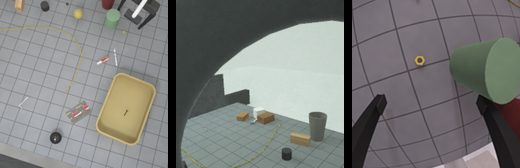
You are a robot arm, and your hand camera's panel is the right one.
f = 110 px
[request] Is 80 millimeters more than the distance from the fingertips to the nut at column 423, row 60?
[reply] yes
